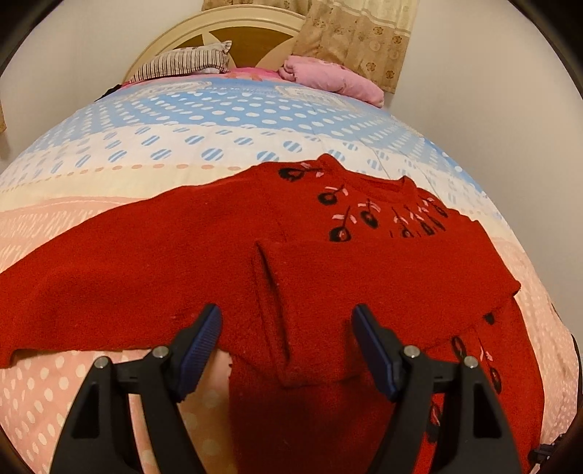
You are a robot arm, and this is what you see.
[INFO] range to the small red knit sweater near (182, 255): 16 centimetres
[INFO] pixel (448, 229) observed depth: 27 centimetres
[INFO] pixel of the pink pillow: (328, 76)
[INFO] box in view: no
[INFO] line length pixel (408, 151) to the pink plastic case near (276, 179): no pink plastic case visible
